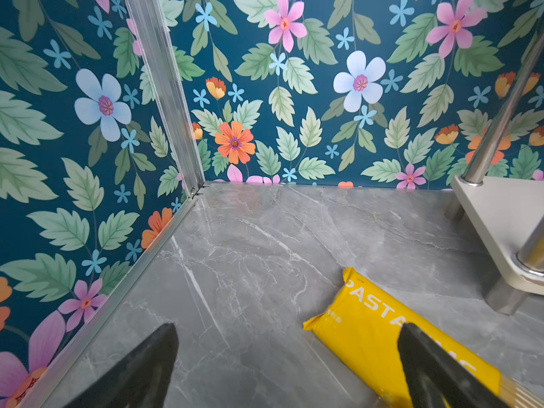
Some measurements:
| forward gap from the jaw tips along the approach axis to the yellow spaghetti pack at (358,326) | 90 millimeters |
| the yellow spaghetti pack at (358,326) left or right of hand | right |
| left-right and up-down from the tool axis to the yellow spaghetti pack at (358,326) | right 66 millimeters, down 117 millimeters |
